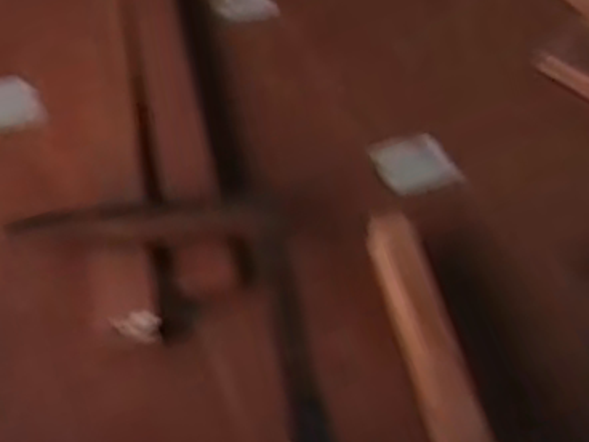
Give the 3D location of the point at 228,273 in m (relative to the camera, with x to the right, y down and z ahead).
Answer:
(-0.060, 0.046, 0.934)

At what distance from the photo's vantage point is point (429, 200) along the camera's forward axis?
3.337ft

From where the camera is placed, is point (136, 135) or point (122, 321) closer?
point (122, 321)

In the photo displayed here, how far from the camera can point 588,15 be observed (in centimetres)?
119.5

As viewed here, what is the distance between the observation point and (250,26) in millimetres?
1180

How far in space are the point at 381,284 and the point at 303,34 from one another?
12.94 inches

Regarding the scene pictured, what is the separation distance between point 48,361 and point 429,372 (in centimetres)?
32.0

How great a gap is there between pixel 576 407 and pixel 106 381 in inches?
15.28

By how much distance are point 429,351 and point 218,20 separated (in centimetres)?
50.9

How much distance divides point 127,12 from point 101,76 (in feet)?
0.320

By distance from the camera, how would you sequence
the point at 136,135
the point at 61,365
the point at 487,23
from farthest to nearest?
the point at 487,23 > the point at 136,135 > the point at 61,365

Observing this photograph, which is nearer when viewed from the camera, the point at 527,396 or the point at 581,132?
the point at 527,396

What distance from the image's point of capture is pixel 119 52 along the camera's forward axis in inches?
43.83

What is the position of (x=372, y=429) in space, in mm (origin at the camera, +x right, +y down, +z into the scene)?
(64, 176, 912)

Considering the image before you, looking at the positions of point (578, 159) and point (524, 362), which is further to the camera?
point (578, 159)

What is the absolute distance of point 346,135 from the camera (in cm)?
108.6

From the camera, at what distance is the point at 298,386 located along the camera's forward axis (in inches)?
31.53

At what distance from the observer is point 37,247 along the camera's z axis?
950 millimetres

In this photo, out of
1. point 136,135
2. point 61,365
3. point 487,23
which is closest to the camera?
point 61,365

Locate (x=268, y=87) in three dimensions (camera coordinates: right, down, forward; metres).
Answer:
(-0.029, -0.148, 1.148)

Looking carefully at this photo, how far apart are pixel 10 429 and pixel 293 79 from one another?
1.594ft

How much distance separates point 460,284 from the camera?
0.987 metres

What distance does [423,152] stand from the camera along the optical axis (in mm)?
1064
